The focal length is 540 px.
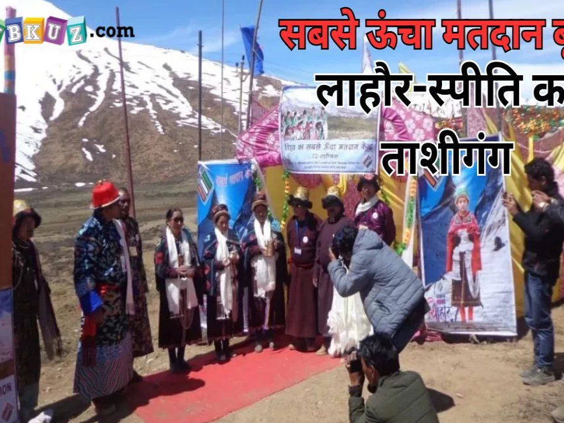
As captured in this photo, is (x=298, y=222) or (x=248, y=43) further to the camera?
(x=248, y=43)

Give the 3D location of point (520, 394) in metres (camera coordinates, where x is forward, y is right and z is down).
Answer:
(4.04, 1.79, 1.38)

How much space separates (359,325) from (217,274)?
1471mm

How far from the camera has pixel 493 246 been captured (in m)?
5.24

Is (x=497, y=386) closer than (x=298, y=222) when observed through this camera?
Yes

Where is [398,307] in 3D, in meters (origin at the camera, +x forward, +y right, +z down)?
(3.06, 0.66, 0.55)

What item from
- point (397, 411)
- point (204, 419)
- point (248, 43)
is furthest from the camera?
point (248, 43)

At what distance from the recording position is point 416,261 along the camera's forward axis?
18.1 ft

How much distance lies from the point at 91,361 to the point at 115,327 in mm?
283

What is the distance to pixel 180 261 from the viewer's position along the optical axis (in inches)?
188

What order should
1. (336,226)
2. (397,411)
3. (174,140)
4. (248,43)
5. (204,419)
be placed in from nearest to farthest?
(397,411), (204,419), (336,226), (248,43), (174,140)

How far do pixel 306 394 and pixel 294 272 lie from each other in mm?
1350

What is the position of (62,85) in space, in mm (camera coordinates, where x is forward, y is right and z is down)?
(58642, -23422, -13419)

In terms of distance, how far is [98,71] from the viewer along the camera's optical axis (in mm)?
65826

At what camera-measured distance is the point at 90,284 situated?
12.7 ft

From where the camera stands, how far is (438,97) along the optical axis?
6.44m

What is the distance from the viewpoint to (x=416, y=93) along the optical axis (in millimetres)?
5829

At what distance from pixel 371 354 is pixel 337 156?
126 inches

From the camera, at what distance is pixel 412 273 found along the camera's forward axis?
315 centimetres

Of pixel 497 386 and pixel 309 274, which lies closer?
pixel 497 386

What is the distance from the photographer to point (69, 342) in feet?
20.9

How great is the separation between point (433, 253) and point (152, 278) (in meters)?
5.36

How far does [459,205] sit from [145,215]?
1555 centimetres
